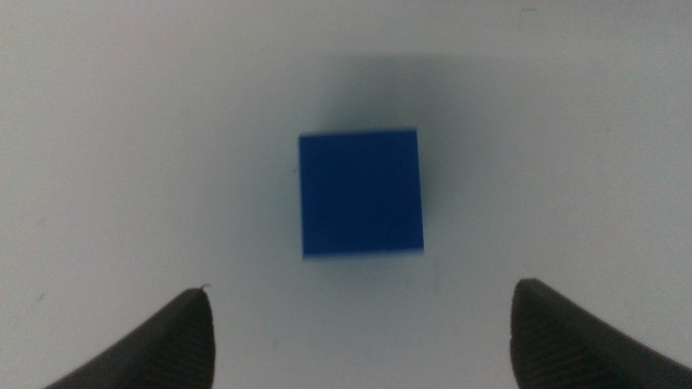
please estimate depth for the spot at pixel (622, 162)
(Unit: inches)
Around 10.1 inches
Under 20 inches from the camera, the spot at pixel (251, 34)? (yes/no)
Yes
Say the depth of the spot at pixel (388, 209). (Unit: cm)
Around 20.0 centimetres
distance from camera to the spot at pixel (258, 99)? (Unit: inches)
Around 10.0 inches
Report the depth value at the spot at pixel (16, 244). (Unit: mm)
Around 248 millimetres
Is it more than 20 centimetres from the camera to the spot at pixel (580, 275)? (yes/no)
Yes
